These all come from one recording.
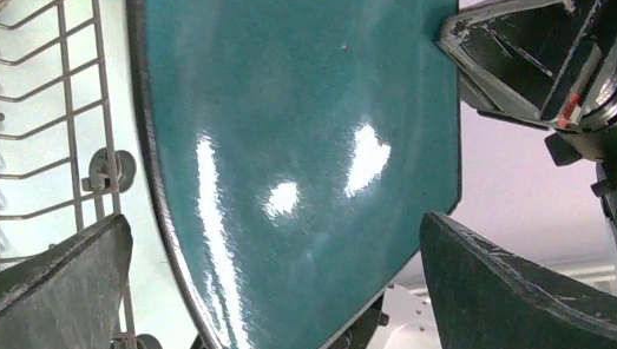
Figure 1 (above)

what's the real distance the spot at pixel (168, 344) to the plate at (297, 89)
~36.8 cm
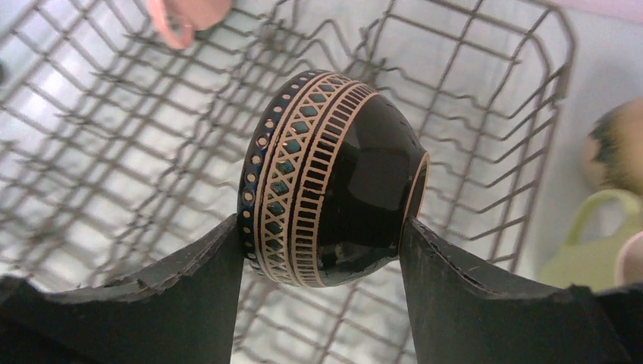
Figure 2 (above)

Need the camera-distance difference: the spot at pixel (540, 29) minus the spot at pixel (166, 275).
~32.2 cm
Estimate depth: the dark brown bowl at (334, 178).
~11.9 cm
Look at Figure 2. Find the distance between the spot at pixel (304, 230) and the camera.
~12.2 cm
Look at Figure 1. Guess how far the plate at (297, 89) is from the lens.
~16.2 cm
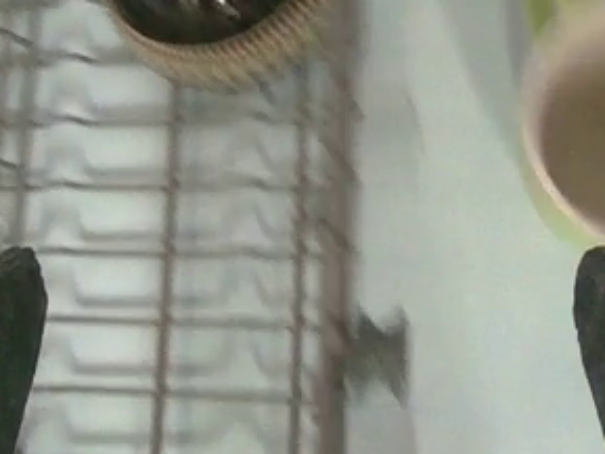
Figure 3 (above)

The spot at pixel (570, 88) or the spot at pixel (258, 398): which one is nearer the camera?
the spot at pixel (570, 88)
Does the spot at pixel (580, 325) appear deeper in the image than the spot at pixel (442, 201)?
nope
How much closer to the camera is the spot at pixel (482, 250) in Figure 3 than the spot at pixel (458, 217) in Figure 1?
42.9 cm
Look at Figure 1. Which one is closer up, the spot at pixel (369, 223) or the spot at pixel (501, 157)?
the spot at pixel (369, 223)
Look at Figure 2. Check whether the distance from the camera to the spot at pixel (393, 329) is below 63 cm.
yep
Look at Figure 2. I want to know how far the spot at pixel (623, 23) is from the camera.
~40.9 cm
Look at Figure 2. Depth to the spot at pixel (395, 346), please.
~28.6 cm
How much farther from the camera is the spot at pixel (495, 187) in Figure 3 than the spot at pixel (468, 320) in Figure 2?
30.0 cm
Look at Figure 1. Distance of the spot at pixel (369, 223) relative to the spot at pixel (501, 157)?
~58.9 cm
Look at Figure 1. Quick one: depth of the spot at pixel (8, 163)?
~35.0 cm
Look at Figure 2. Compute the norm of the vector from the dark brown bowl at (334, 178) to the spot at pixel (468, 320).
~6.4 cm
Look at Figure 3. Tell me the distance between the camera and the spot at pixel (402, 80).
~38.2 cm
